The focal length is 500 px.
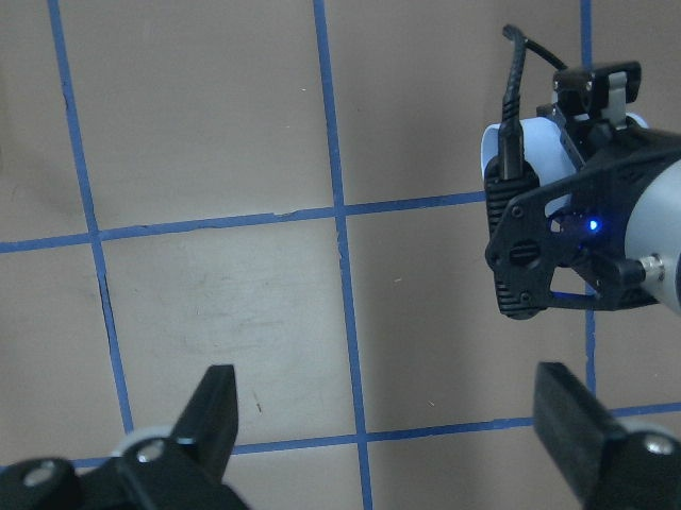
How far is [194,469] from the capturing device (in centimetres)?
9.5

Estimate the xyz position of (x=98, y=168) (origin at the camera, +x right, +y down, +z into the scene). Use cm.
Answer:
(-23.8, -8.1, 47.2)

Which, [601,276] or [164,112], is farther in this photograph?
[164,112]

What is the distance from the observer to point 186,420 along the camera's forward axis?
113mm

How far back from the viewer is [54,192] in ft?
1.56

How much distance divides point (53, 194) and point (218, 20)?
228 mm

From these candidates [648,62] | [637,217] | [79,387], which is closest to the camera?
[637,217]

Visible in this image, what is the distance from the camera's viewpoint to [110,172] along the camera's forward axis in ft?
1.55

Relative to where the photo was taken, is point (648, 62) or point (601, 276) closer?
point (601, 276)

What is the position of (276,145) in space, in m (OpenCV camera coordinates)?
(-0.069, -0.102, 0.469)

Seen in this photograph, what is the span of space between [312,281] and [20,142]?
305mm

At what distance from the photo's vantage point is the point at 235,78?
459 mm

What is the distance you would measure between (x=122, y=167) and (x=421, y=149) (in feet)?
0.93

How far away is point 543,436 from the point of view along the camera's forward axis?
138mm

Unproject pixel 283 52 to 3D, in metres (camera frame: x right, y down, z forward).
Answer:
(-0.060, -0.184, 0.456)

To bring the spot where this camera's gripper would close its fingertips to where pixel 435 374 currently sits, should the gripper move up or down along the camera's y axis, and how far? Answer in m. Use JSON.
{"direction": "down", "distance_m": 0.085}

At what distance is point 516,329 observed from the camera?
1.638 ft

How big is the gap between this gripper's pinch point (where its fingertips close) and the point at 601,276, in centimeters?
13.3

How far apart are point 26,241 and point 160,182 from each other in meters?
0.15

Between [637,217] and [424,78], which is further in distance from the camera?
[424,78]

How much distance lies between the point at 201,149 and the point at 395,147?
0.600 ft

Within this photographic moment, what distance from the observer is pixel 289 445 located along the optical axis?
1.703 feet

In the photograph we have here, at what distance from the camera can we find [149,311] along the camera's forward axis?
495 millimetres

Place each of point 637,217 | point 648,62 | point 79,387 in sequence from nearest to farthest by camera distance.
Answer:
point 637,217 → point 648,62 → point 79,387

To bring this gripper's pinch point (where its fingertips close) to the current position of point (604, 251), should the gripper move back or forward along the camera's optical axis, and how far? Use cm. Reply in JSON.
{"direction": "forward", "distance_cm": 7.7}

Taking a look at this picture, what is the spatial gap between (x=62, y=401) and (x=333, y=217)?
0.34 metres

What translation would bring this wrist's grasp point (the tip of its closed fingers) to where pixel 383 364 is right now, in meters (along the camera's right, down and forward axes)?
(0.023, 0.075, 0.346)
